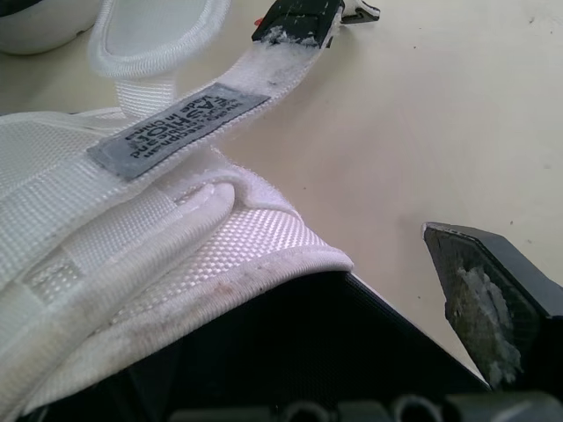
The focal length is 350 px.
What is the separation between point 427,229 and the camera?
0.09 meters

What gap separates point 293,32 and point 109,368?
0.09 meters

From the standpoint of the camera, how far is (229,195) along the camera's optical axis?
0.07 meters

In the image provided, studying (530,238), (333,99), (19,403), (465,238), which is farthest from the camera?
(333,99)

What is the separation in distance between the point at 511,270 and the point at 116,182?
7.4 cm

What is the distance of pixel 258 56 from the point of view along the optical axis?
0.09 meters

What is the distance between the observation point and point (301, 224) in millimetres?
76

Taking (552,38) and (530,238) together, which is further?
(552,38)

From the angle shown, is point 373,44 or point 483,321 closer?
point 483,321

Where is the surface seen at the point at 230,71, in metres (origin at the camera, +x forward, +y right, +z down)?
(0.088, -0.013, -0.038)

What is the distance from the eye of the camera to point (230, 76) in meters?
0.09

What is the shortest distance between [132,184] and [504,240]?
2.97 inches

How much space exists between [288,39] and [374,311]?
0.07 m

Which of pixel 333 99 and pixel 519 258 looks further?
pixel 333 99

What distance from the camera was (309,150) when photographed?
130 millimetres

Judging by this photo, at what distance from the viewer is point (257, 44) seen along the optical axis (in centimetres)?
9.4

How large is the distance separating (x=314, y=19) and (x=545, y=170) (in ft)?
0.32

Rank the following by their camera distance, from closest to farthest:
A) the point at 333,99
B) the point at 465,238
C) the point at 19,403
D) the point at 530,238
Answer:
the point at 19,403
the point at 465,238
the point at 530,238
the point at 333,99

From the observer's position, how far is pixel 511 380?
6.2cm

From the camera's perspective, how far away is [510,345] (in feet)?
0.20

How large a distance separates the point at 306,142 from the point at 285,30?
0.04 metres

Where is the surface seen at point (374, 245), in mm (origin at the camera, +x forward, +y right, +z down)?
(113, 31, 10)

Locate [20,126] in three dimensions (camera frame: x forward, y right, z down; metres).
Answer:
(0.082, -0.063, -0.022)
